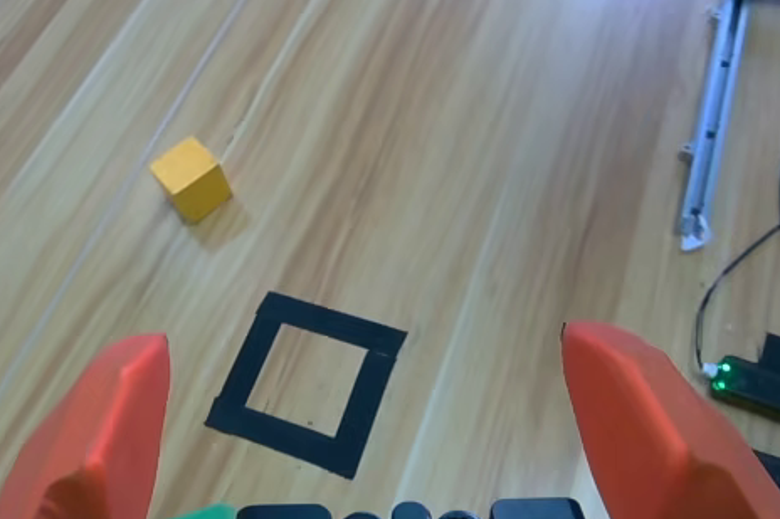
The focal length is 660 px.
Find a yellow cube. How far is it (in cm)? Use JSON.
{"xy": [187, 170], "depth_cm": 47.4}
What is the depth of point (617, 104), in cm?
48.4
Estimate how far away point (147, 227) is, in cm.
50.6
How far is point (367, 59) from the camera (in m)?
0.547
